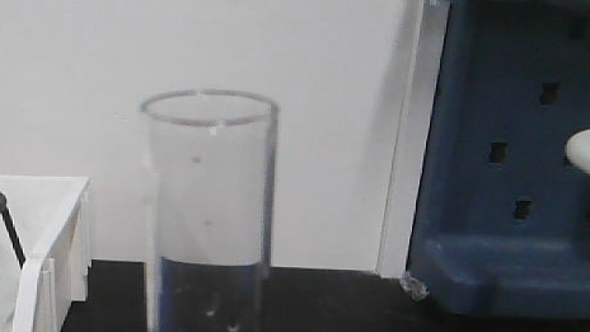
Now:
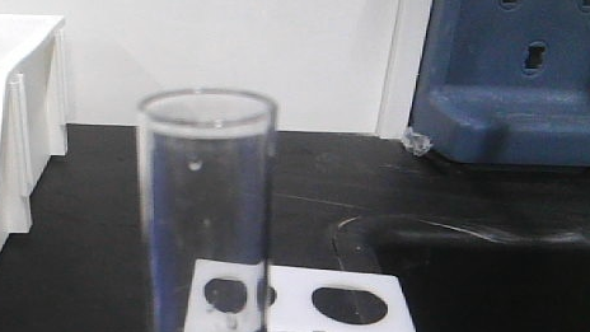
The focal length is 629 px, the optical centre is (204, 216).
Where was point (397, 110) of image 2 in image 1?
[395, 250]
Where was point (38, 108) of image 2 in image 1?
[64, 268]
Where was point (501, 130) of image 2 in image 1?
[492, 286]
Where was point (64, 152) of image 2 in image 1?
[85, 297]
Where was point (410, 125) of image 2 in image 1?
[407, 268]
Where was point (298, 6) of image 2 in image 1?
[301, 160]
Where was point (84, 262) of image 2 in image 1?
out of view
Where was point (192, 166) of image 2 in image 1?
moved
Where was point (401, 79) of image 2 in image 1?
[398, 225]
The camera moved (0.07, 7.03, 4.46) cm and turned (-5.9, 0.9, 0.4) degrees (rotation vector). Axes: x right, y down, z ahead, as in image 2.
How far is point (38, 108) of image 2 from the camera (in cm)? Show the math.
Same point in image 1: (64, 268)
Lens distortion: small
Corrected for the turn = (64, 268) rotated by (5.9, -0.9, -0.4) degrees = (54, 204)
Shift in y = 204 - 108 = 96 px
Pixels from centre = 204 - 216 = -12 px
Depth = (focal length * move down - pixels from centre * move ahead) / shift = (629 * 7.03 - (-12) * 4.46) / 96 = (4421.87 - (-53.52)) / 96 = 4475.39 / 96 = 46.6 cm
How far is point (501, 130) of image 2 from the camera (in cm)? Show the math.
Same point in image 1: (492, 286)
Lens distortion: small
Corrected for the turn = (492, 286) rotated by (5.9, -0.9, -0.4) degrees = (479, 219)
Shift in y = 219 - 130 = 89 px
Pixels from centre = 219 - 216 = 3 px
Depth = (focal length * move down - pixels from centre * move ahead) / shift = (629 * 7.03 - 3 * 4.46) / 89 = (4421.87 - 13.38) / 89 = 4408.49 / 89 = 49.5 cm
